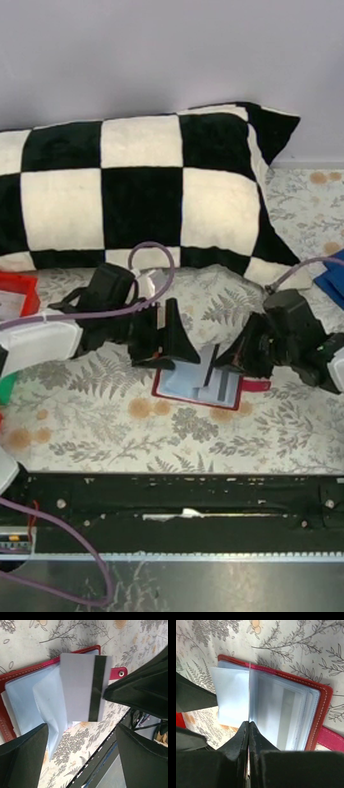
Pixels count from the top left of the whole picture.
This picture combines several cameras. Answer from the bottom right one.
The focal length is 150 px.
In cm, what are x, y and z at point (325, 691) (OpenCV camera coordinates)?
(5.6, -1.0, 13.3)

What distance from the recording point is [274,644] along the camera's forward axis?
0.150 m

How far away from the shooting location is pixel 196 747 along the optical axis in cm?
14.9

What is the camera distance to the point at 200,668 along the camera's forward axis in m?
0.268

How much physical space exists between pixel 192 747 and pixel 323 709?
13.2cm

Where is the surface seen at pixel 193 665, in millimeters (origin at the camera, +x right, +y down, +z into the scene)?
(-128, -75, 284)

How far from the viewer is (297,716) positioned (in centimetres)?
15.6

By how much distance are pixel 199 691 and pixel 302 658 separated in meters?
0.133

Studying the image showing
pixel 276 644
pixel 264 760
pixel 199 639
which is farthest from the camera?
pixel 199 639

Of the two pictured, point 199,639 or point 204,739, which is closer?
point 204,739

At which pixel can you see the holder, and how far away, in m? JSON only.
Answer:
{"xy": [324, 704], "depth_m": 0.138}

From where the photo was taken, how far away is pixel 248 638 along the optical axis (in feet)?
0.553

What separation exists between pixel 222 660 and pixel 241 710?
0.077 metres

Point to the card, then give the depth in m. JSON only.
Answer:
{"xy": [249, 695], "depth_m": 0.180}

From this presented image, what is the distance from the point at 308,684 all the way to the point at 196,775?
0.129 meters

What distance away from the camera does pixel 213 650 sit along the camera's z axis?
0.222 m

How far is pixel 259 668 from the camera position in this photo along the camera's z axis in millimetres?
173

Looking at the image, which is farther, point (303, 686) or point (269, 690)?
point (269, 690)

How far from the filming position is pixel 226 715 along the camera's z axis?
217 millimetres
